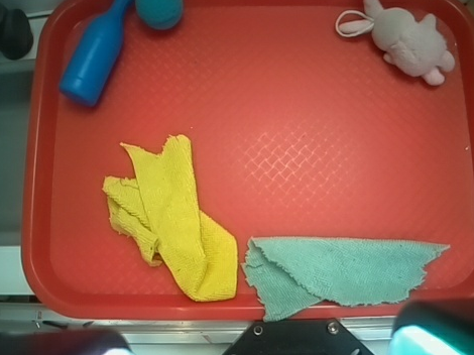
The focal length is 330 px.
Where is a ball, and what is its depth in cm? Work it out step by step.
Location: (159, 5)
Endpoints: (135, 5), (183, 5)
Size in the image = 183 - 135 = 48 px
Physical size: about 4.4 cm
Distance from the camera = focal length * physical size / size in the image = 330 * 4.4 / 48 = 30.3 cm
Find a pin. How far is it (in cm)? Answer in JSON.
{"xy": [95, 50], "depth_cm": 29.4}
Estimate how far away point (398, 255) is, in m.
0.292
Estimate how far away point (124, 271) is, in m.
0.303
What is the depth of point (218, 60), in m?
0.317
